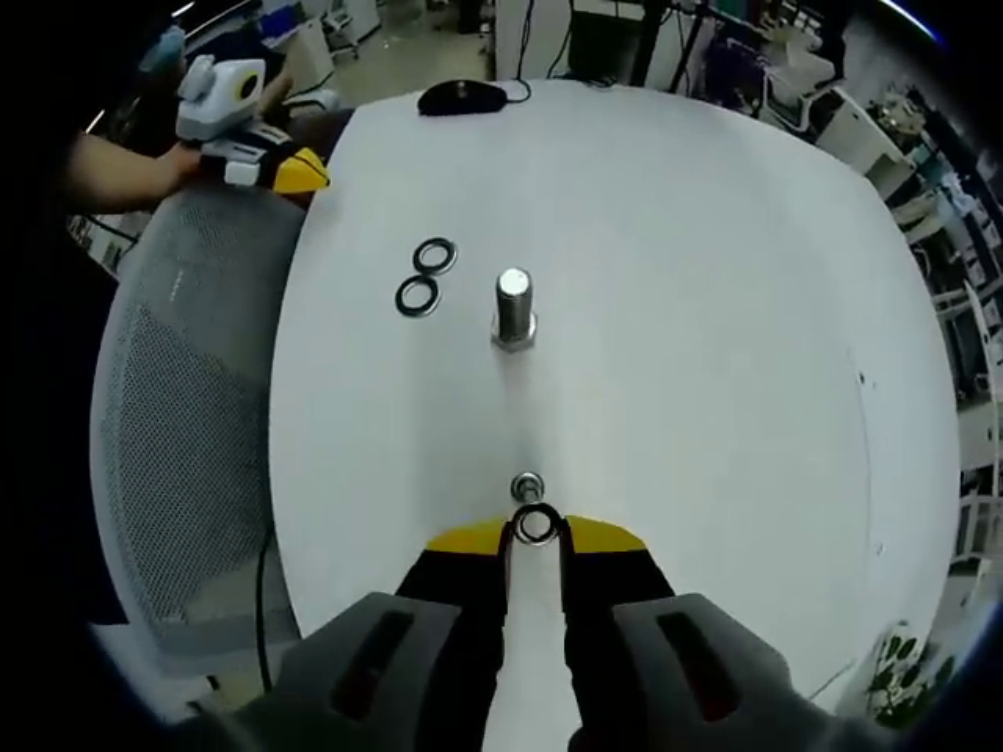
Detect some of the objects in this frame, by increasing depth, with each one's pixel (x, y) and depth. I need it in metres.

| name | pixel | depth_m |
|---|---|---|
| silver metal bolt | [514, 320] | 0.188 |
| silver metal bolt | [527, 486] | 0.199 |
| black computer mouse | [463, 96] | 0.294 |

